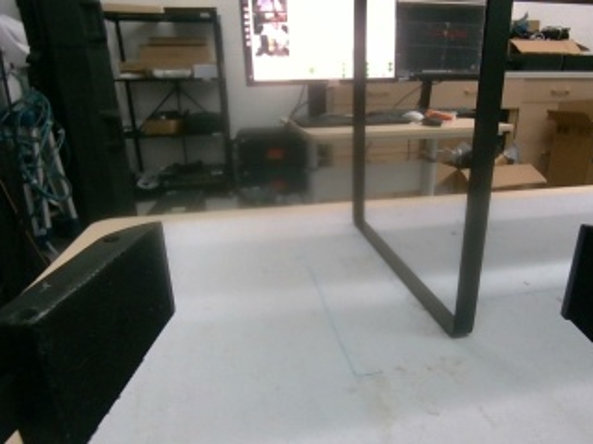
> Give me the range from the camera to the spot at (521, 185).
1.99 m
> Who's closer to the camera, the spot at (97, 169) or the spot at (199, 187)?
the spot at (97, 169)
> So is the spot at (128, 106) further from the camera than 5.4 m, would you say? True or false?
false
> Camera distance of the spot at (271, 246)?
0.35 m
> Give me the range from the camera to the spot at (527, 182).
2.01 m
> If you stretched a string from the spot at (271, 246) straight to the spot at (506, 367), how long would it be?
0.21 m
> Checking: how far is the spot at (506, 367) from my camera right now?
0.19 m
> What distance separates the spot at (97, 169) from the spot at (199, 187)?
0.78 m
